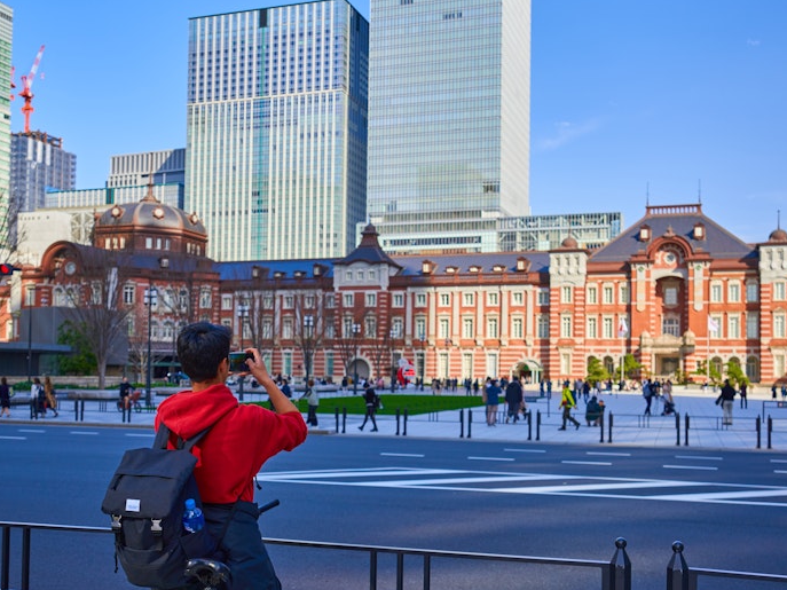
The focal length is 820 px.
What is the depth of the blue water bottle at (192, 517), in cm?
335.4
